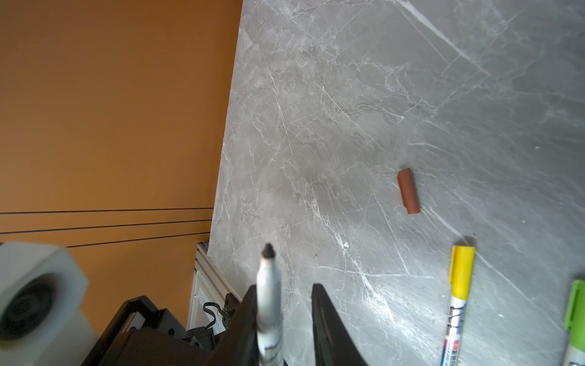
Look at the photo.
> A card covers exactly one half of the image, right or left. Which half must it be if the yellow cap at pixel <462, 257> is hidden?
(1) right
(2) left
(1)
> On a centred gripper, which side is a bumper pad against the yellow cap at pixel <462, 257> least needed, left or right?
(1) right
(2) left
(2)
